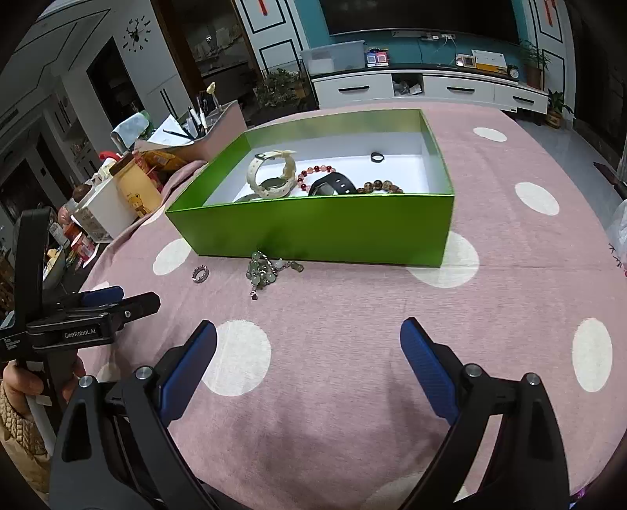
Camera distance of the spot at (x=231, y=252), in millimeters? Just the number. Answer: 253
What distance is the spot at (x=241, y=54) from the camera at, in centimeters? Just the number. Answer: 277.8
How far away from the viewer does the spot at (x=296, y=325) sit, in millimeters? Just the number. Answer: 188
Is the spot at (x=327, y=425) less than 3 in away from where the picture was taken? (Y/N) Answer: N
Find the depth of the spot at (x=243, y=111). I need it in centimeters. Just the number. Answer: 300.5
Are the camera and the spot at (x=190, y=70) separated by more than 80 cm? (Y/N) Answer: Y
